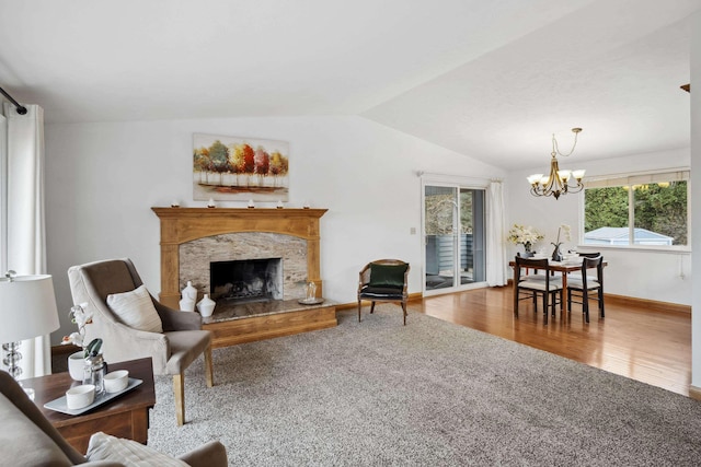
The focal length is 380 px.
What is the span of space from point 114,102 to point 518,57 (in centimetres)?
353

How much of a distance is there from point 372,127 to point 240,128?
1.95m

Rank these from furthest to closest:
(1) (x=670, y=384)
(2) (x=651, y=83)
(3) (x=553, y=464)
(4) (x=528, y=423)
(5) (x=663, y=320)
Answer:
(5) (x=663, y=320) > (2) (x=651, y=83) > (1) (x=670, y=384) > (4) (x=528, y=423) > (3) (x=553, y=464)

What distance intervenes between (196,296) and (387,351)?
7.30ft

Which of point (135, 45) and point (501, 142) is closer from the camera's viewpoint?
point (135, 45)

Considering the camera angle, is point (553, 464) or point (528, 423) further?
point (528, 423)

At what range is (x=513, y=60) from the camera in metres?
3.40

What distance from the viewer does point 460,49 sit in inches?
124

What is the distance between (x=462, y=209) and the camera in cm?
680

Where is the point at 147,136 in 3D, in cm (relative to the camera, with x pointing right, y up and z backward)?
(-224, 107, -417)

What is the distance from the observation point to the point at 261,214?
470 centimetres

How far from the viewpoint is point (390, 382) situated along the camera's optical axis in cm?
297

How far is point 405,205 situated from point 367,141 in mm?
1161

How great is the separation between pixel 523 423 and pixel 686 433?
918mm

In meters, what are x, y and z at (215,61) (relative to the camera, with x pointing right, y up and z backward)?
(-0.95, 1.21, -2.65)

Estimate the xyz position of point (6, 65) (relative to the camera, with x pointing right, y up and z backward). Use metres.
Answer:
(-2.02, 0.99, -2.22)

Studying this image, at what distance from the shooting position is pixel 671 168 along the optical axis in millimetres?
5156

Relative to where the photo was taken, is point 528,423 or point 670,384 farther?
point 670,384

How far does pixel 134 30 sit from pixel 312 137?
3.20m

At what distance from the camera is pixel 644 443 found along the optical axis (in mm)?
2133

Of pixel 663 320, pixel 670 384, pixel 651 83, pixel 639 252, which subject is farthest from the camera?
pixel 639 252

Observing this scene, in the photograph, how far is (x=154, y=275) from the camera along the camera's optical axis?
4.23m

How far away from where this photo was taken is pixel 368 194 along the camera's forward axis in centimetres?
560
